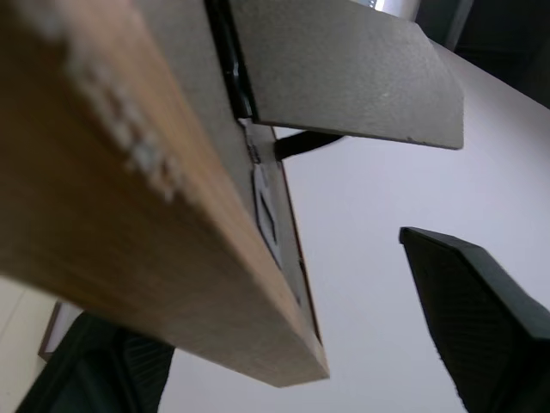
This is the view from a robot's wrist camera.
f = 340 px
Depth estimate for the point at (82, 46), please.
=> 3.1 centimeters
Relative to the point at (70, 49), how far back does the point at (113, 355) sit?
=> 3.3 centimeters
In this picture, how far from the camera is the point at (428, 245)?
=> 8.7 centimeters
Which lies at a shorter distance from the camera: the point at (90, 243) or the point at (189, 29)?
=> the point at (90, 243)
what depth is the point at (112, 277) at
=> 5.6 centimeters
